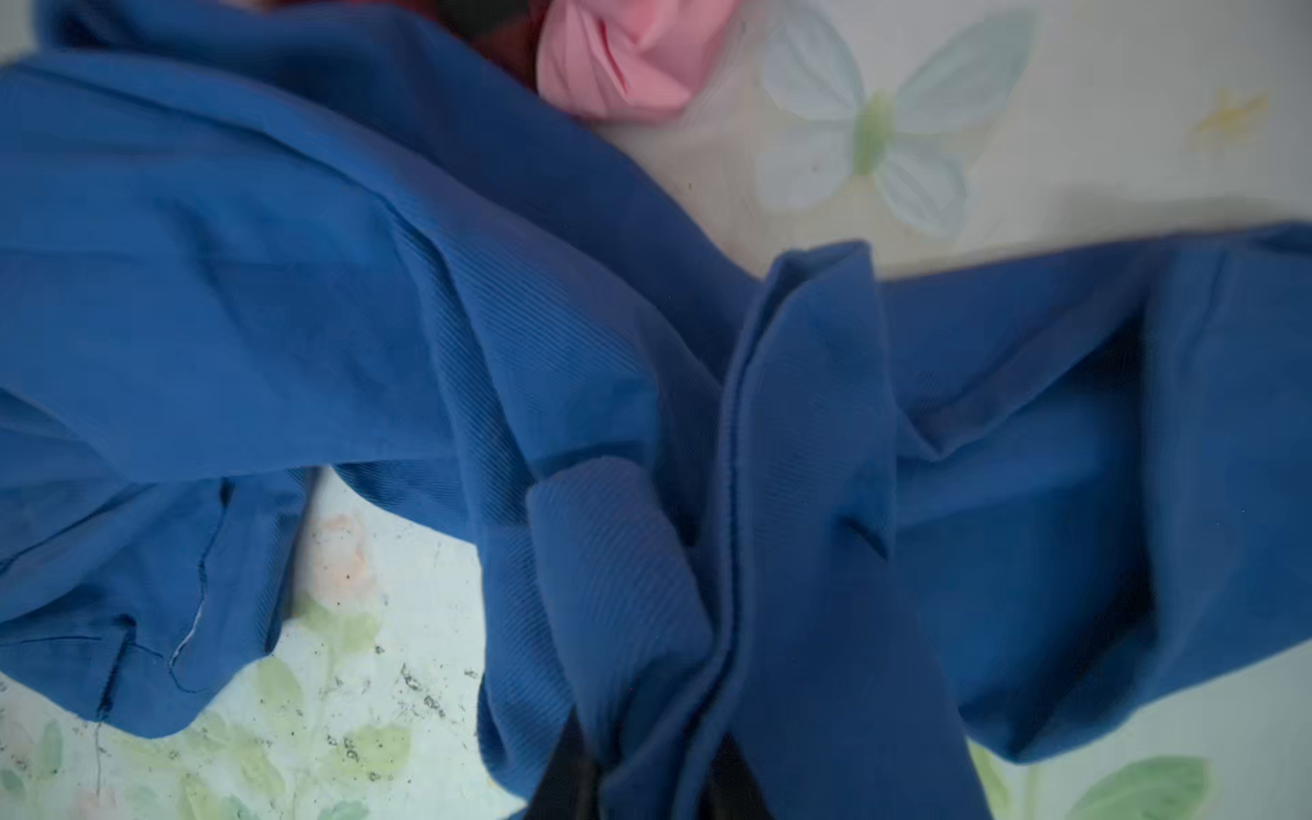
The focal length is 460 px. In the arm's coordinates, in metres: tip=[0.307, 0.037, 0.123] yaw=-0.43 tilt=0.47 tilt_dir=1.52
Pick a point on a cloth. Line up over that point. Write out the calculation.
Cloth: pixel (1008, 456)
Where the gripper would land: (687, 538)
Error right in the image ≈ 0.118 m
Error up in the image ≈ 0.039 m
Image right, in the arm's axes = (cos(yaw), sin(yaw)) = (cos(-0.43), sin(-0.43)) = (0.909, -0.417)
Image up, in the arm's axes = (-sin(yaw), cos(yaw)) = (0.417, 0.909)
Move = error right · image right + error up · image up = 0.118 · (0.909, -0.417) + 0.039 · (0.417, 0.909) = (0.124, -0.014) m
New position = tip + move = (0.307, 0.037) + (0.124, -0.014) = (0.431, 0.023) m
Length of the move = √(0.124² + (-0.014)²) = 0.125 m
Lined up already (within 0.02 m)? 0.125 ≥ 0.02, so no
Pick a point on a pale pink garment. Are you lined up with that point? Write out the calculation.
Pale pink garment: pixel (626, 55)
Where the gripper would land: (687, 538)
Error right in the image ≈ -0.016 m
Error up in the image ≈ 0.162 m
Image right, in the arm's axes = (cos(yaw), sin(yaw)) = (cos(-0.43), sin(-0.43)) = (0.909, -0.417)
Image up, in the arm's axes = (-sin(yaw), cos(yaw)) = (0.417, 0.909)
Move = error right · image right + error up · image up = -0.016 · (0.909, -0.417) + 0.162 · (0.417, 0.909) = (0.053, 0.154) m
New position = tip + move = (0.307, 0.037) + (0.053, 0.154) = (0.360, 0.191) m
Length of the move = √(0.053² + 0.154²) = 0.163 m
Lined up (within 0.02 m)? 0.163 ≥ 0.02, so no
